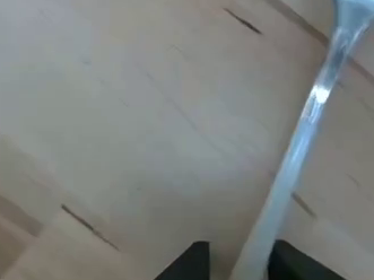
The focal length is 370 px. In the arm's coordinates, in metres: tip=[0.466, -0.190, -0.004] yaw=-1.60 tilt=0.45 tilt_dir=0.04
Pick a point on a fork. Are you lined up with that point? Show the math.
Fork: pixel (290, 187)
Where the gripper would land: (239, 256)
Error right in the picture ≈ 0.014 m
Error up in the picture ≈ 0.020 m
Picture right, in the arm's axes = (cos(yaw), sin(yaw)) = (cos(-1.60), sin(-1.60)) = (-0.029, -1.000)
Picture up, in the arm's axes = (-sin(yaw), cos(yaw)) = (1.000, -0.029)
Move = error right × picture right + error up × picture up = 0.014 × (-0.029, -1.000) + 0.020 × (1.000, -0.029) = (0.020, -0.015) m
Goal = tip + move = (0.466, -0.190) + (0.020, -0.015) = (0.486, -0.205) m
Distance to move = √(0.020² + (-0.015)²) = 0.025 m
Lined up (within 0.02 m)? 0.025 ≥ 0.02, so no
